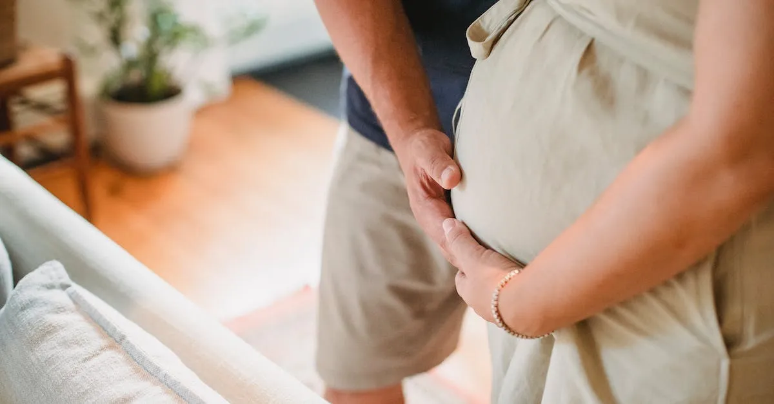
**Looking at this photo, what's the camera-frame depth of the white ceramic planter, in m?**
2.72 m

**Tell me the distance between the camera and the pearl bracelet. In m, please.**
1.30 m

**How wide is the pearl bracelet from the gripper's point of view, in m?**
0.07 m

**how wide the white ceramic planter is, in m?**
0.21 m

